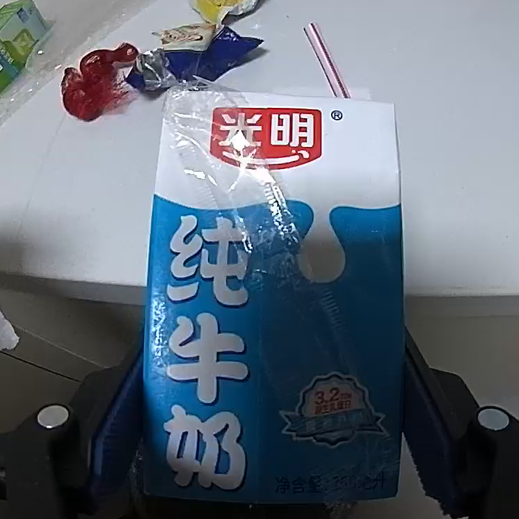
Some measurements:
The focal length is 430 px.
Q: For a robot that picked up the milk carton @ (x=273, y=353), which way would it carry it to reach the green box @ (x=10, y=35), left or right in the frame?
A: left
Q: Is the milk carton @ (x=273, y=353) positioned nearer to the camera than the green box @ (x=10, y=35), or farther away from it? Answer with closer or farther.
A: closer
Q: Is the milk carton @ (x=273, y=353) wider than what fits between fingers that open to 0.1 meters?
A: No.
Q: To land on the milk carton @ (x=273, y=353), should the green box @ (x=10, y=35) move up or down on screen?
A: down
